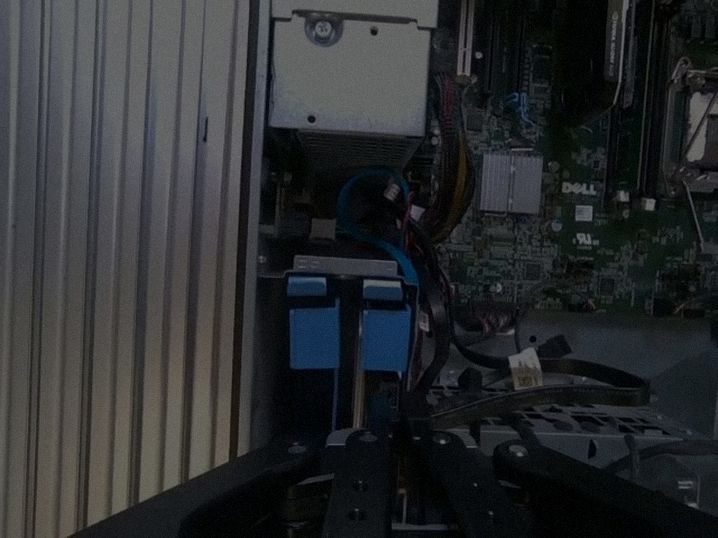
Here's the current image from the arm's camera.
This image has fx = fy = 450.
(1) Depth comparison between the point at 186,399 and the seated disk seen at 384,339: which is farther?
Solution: the point at 186,399
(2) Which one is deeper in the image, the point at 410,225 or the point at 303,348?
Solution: the point at 410,225
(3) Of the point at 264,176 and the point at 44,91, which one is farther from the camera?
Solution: the point at 44,91
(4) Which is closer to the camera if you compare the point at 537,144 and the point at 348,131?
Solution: the point at 348,131
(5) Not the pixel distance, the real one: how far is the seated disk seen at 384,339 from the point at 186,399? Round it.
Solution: about 9 in
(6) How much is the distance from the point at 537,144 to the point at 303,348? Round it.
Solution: about 9 in
